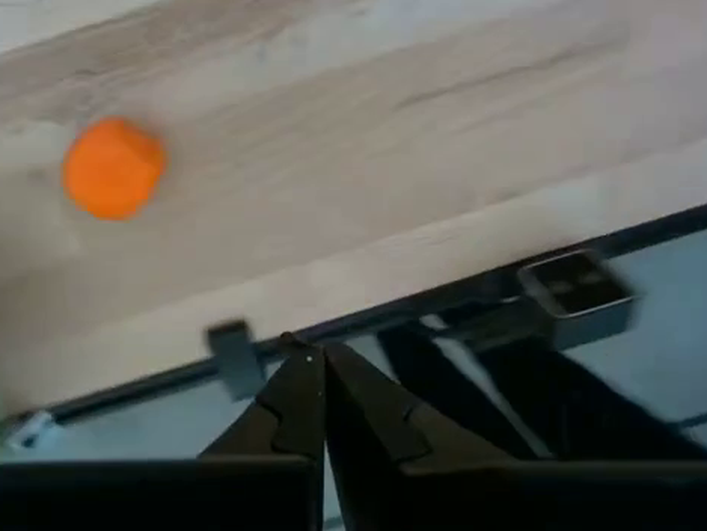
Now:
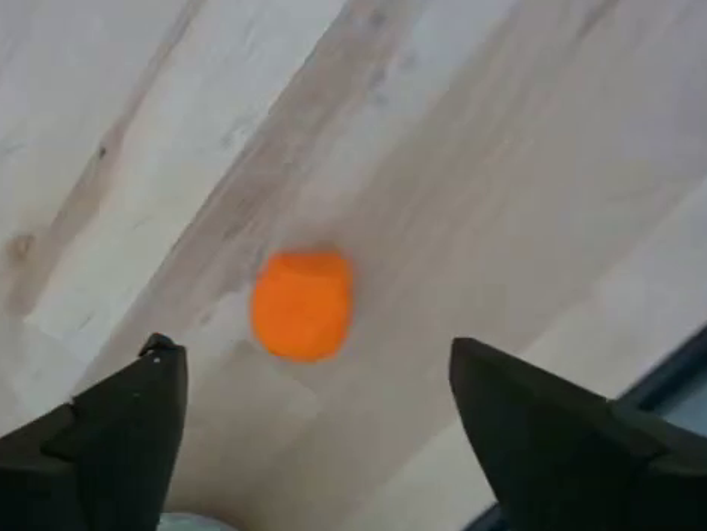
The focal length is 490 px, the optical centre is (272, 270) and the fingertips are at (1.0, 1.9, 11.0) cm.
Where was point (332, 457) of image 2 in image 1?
[68, 295]
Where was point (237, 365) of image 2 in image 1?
[25, 187]
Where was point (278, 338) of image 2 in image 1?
[81, 187]
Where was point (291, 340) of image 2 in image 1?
[91, 194]
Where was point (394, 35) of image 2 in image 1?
[301, 12]
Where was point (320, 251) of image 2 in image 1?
[149, 137]
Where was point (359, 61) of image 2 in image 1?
[264, 13]
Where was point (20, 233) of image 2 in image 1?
out of view
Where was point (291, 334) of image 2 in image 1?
[94, 189]
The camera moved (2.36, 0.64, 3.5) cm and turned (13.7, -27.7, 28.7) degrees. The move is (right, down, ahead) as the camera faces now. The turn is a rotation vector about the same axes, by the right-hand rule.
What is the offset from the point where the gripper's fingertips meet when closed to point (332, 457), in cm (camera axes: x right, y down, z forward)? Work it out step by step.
Same point in image 1: (68, 295)
Lens distortion: small
Without the rotation = (68, 295) rotated by (-13.7, 27.7, -28.7) degrees = (369, 445)
Parallax in x = 369 − 332 = 37 px
Pixels from centre = 369 − 272 = 97 px
Depth = (focal length × move right − pixels from centre × move ahead) / parallax = (490 × 2.36 − 97 × 3.5) / 37 = (1156.4 − 339.5) / 37 = 816.9 / 37 = 22.1 cm
Right of the camera = (x − centre x) × depth / focal length = (332 − 272) × 22.1 / 490 = 2.7 cm
Down from the camera = (y − centre y) × depth / focal length = (457 − 270) × 22.1 / 490 = 8.4 cm
Offset = (right, down, depth) − fingertips = (2.7, 8.4, 22.1) − (1.0, 1.9, 11.0) = (1.7, 6.5, 11.1) cm
If I closed now, would that point be between the fingertips? no
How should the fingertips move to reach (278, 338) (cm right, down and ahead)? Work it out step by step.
Same point in image 1: (81, 187)
Lens distortion: small
Without the rotation = (81, 187) rotated by (-13.7, 27.7, -28.7) degrees = (332, 342)
Parallax in x = 332 − 278 = 54 px
Pixels from centre = 332 − 272 = 60 px
Depth = (focal length × move right − pixels from centre × move ahead) / parallax = (490 × 2.36 − 60 × 3.5) / 54 = (1156.4 − 210) / 54 = 946.4 / 54 = 17.5 cm
Right of the camera = (x − centre x) × depth / focal length = (278 − 272) × 17.5 / 490 = 0.2 cm
Down from the camera = (y − centre y) × depth / focal length = (338 − 270) × 17.5 / 490 = 2.4 cm
Offset = (right, down, depth) − fingertips = (0.2, 2.4, 17.5) − (1.0, 1.9, 11.0) = (-0.8, 0.5, 6.5) cm
If I closed now, would that point be between the fingertips? no
